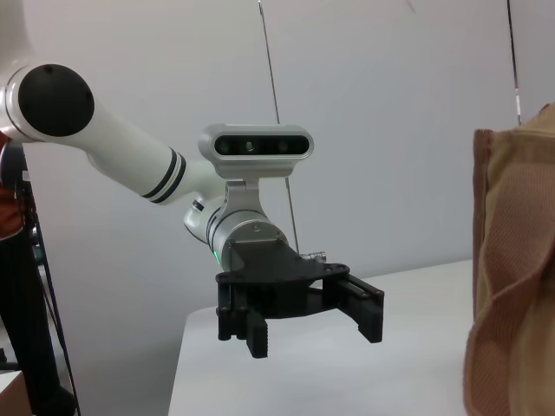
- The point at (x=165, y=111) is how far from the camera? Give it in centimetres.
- 81.3 centimetres.
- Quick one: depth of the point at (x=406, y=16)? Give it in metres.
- 0.853 metres.
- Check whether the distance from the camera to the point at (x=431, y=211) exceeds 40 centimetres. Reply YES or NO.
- YES.
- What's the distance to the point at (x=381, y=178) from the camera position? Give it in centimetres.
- 87.7 centimetres.
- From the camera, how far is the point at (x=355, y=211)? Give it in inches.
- 34.5 inches.
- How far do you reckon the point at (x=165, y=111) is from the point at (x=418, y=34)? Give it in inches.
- 16.8 inches.
